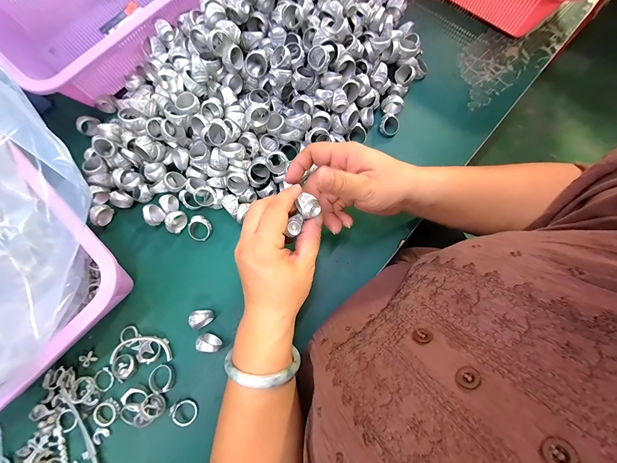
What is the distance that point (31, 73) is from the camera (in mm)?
349

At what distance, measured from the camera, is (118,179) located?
0.320m

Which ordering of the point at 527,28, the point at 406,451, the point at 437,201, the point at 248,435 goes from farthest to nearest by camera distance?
the point at 527,28 → the point at 437,201 → the point at 248,435 → the point at 406,451

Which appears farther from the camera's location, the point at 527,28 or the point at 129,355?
the point at 527,28

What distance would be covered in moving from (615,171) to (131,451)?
1.739ft

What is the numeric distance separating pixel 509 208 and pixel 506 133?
1.202 meters

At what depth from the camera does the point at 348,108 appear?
0.311 meters

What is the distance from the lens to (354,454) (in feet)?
0.525

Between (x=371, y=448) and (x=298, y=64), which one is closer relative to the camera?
(x=371, y=448)

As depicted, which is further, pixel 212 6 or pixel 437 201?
pixel 212 6

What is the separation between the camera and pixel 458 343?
0.574ft

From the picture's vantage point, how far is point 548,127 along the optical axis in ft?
3.867

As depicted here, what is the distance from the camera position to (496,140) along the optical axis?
3.799ft

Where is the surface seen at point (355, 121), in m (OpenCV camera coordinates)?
(0.057, -0.135, 0.323)

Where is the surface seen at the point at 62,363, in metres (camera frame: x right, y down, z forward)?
(-0.269, 0.143, 0.287)

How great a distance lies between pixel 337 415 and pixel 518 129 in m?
1.475

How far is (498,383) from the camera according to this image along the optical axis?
0.488ft

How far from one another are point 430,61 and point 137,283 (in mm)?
480

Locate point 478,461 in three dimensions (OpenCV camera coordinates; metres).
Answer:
(0.084, 0.114, 0.131)

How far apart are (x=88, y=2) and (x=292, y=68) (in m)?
0.351

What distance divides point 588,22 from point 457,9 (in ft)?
4.971

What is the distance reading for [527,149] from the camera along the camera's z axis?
3.789 ft

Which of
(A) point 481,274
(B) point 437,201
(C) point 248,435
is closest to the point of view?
(A) point 481,274
